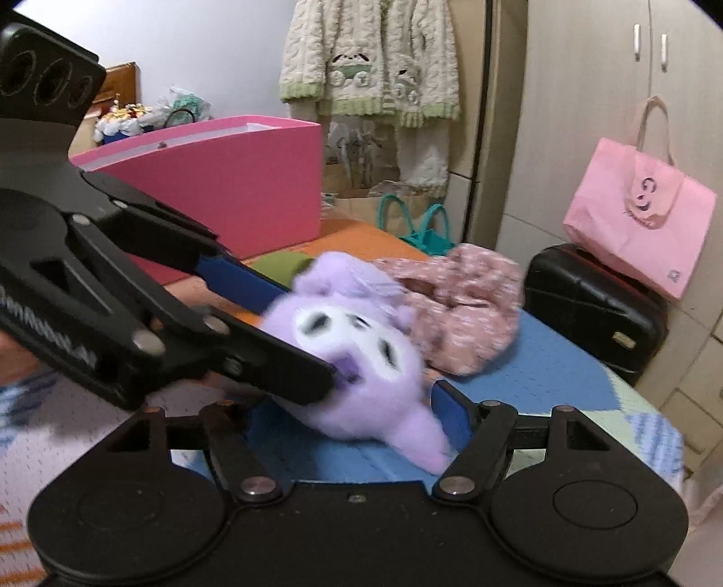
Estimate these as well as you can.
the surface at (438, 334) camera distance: 6.8 inches
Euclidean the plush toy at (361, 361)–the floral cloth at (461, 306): 3.0 inches
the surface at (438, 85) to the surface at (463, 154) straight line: 11.0 inches
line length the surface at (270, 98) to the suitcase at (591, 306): 56.6 inches
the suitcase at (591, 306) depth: 21.8 inches
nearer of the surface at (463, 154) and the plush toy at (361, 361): the plush toy at (361, 361)
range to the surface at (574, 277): 23.0 inches
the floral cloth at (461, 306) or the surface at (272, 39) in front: the floral cloth at (461, 306)
